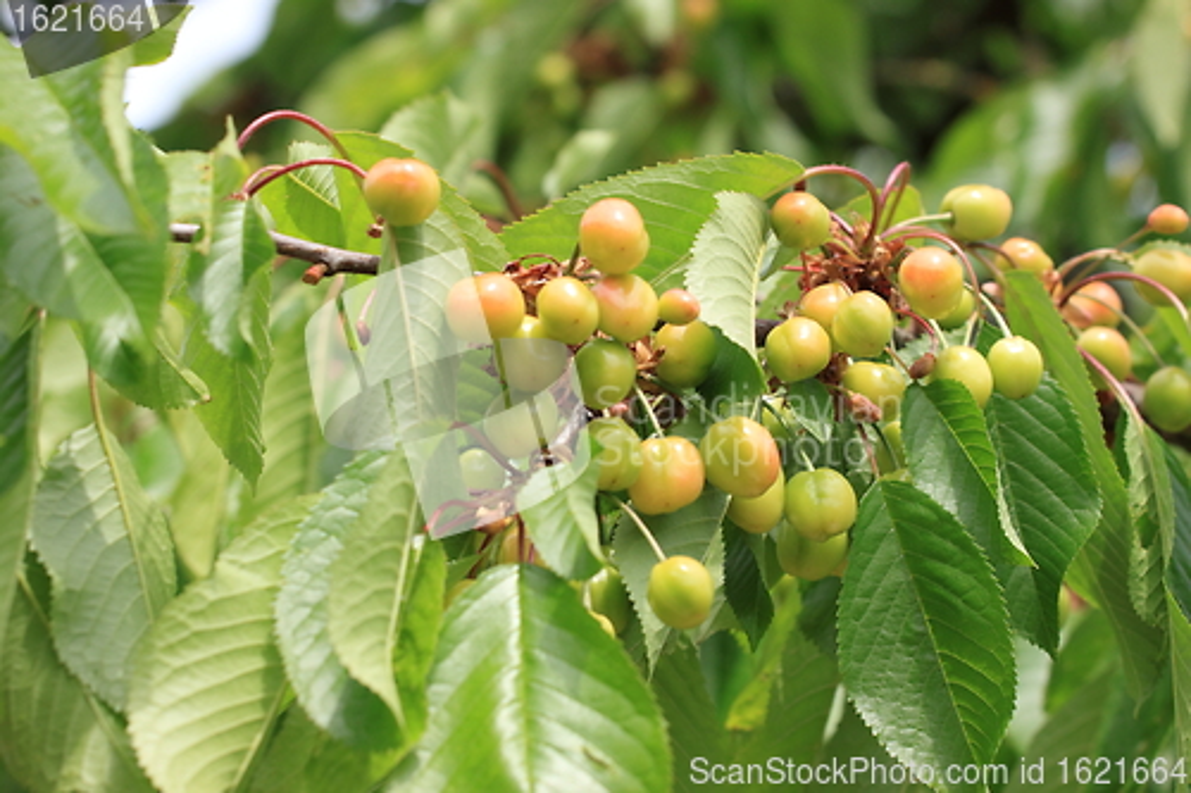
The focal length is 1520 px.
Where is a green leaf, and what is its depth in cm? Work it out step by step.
Location: (1115, 506)
Edges: (1025, 272), (1149, 687)
Apparent span = sqrt((1149 - 1025)**2 + (687 - 272)**2) = 433 px
Actual span ~ 9.9 cm
Distance = focal length * actual span / apparent span = 1520 * 9.9 / 433 = 34.8 cm
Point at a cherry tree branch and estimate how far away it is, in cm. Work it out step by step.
Location: (303, 253)
Edges: (170, 227), (379, 265)
Apparent span = sqrt((379 - 170)**2 + (265 - 227)**2) = 212 px
Actual span ~ 4.5 cm
Distance = focal length * actual span / apparent span = 1520 * 4.5 / 212 = 32.3 cm
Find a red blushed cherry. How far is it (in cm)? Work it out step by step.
Location: (403, 191)
Edges: (365, 184), (439, 196)
Apparent span = sqrt((439 - 365)**2 + (196 - 184)**2) = 75 px
Actual span ~ 1.4 cm
Distance = focal length * actual span / apparent span = 1520 * 1.4 / 75 = 28.4 cm
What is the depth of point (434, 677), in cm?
27.6
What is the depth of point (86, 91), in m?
0.26
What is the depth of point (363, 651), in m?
0.27
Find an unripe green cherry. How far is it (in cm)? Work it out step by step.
Location: (739, 456)
Edges: (708, 427), (770, 484)
Apparent span = sqrt((770 - 708)**2 + (484 - 427)**2) = 84 px
Actual span ~ 1.6 cm
Distance = focal length * actual span / apparent span = 1520 * 1.6 / 84 = 29.0 cm
